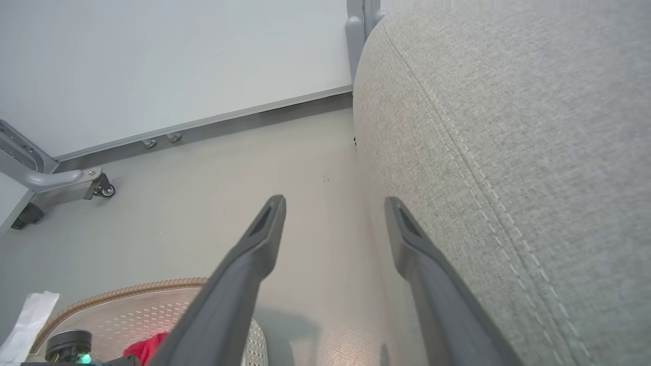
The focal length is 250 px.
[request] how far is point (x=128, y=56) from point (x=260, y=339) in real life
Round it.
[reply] About 66 cm apart.
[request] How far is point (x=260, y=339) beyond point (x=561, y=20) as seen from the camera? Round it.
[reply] Depth difference is 18 cm.
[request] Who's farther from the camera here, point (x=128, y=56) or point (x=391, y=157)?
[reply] Looks like point (x=128, y=56).
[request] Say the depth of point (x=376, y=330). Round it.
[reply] The camera is 37 cm from point (x=376, y=330).
